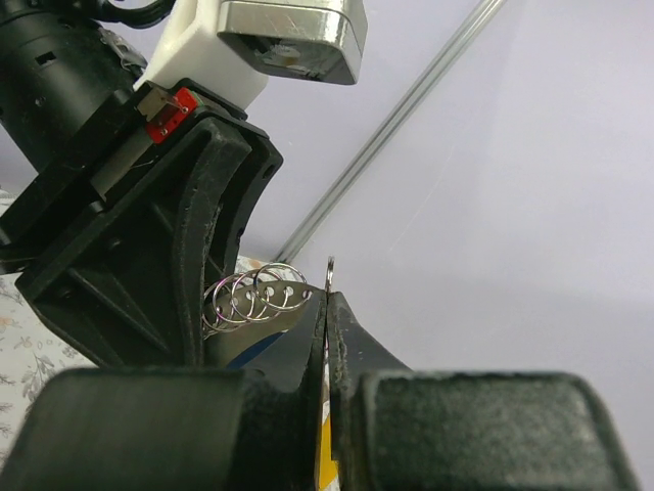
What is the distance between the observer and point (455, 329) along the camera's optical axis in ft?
2.485

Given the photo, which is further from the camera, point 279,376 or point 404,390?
point 279,376

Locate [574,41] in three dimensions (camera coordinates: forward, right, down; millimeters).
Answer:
(752, 465, -397)

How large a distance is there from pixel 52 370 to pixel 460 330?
2.093 ft

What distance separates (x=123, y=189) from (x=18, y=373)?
434 mm

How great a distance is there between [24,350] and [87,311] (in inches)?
16.09

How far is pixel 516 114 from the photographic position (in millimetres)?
786

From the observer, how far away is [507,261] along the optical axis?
726mm

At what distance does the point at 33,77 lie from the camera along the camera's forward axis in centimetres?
14.1

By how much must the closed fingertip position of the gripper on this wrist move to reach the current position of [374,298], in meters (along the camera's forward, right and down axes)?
(0.747, 0.099, 0.089)

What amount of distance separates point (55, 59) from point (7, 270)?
7.8 cm

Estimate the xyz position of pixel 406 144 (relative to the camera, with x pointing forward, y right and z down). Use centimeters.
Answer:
(94.4, 17.9, -24.9)

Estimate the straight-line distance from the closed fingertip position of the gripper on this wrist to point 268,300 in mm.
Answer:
27

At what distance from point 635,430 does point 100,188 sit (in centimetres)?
70.9

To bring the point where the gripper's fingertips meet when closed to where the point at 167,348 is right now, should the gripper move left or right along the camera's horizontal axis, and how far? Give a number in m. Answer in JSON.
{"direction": "left", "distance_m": 0.061}

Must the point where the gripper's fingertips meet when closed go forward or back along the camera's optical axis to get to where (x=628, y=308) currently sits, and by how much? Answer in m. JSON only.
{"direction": "forward", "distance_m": 0.443}

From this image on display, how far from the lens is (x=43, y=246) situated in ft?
0.484

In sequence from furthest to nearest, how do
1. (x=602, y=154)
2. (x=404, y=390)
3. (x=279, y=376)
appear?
(x=602, y=154), (x=279, y=376), (x=404, y=390)

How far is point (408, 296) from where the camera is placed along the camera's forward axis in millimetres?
842

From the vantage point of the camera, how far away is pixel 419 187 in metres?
0.889

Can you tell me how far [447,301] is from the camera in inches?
30.79

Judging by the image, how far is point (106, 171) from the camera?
0.445 feet

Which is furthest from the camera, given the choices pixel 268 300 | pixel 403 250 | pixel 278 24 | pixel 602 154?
pixel 403 250

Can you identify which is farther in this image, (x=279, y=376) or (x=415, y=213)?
(x=415, y=213)

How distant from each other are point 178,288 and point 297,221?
923mm

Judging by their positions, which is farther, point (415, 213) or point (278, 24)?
point (415, 213)

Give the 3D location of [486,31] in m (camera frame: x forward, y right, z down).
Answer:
(0.880, 0.348, -0.487)
